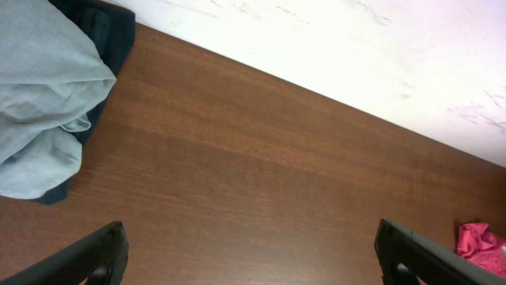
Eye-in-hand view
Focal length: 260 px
Right or left: which way to slide the gripper toward the light blue garment at pixel (39, 103)? Reply in plain English.
Answer:
Confirmed: left.
